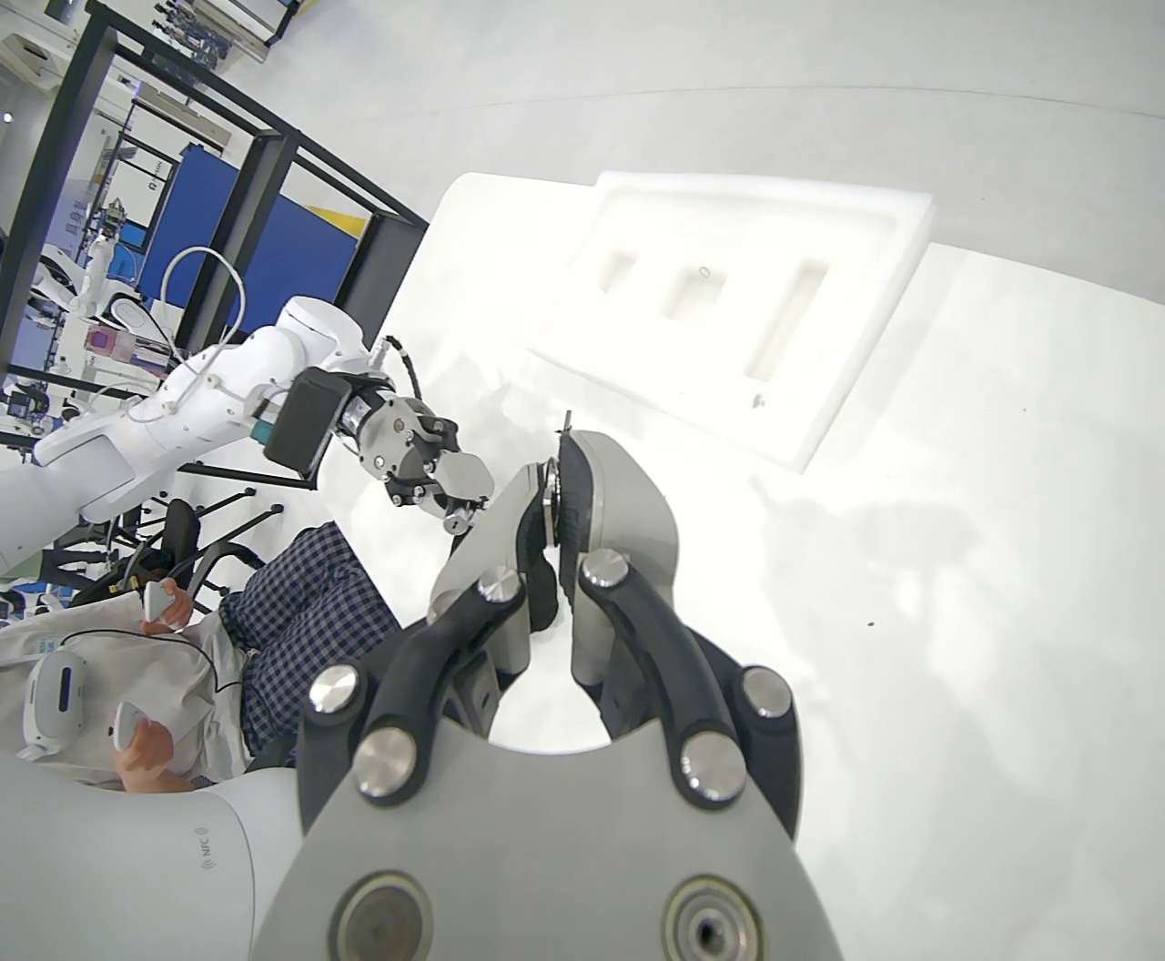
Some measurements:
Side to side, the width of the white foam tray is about 208 mm.
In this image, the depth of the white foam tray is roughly 350 mm.
